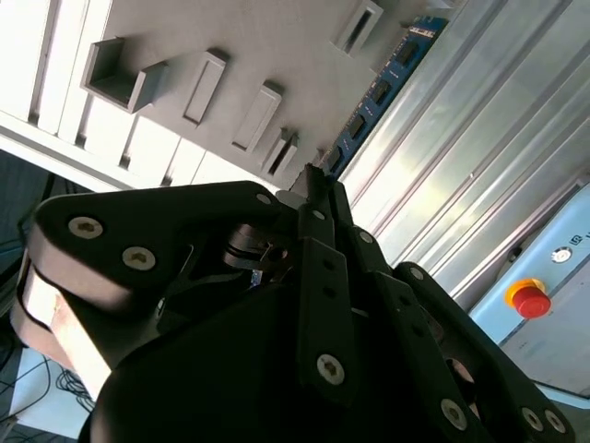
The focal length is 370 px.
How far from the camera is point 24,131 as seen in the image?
313 mm

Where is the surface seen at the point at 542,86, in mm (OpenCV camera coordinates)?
(196, -104, 284)

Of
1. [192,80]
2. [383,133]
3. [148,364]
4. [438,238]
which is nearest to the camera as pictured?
[148,364]

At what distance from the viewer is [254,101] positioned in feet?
0.917

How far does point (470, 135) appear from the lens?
305mm

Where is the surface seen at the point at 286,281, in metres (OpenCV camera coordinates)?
(-0.002, 0.017, 0.100)

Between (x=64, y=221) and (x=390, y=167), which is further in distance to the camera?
(x=390, y=167)

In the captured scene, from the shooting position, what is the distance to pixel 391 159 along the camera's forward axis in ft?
1.044

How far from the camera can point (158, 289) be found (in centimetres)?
7.3

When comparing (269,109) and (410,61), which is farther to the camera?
(269,109)

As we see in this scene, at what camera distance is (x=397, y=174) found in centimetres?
32.6

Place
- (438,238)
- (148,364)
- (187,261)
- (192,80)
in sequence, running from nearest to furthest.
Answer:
(148,364) → (187,261) → (192,80) → (438,238)

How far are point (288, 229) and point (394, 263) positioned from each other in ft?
0.925

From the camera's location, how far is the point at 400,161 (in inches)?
12.55

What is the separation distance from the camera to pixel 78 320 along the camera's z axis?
0.226ft

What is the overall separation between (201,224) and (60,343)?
0.133 ft

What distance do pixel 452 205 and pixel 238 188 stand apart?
0.279 m

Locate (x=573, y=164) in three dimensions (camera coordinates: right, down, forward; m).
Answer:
(0.246, -0.047, 0.317)

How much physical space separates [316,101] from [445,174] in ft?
0.440

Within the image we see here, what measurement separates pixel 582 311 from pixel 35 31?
21.62 inches

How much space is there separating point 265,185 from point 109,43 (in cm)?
15.8

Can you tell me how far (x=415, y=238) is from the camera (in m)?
0.360

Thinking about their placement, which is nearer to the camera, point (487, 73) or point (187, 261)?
point (187, 261)
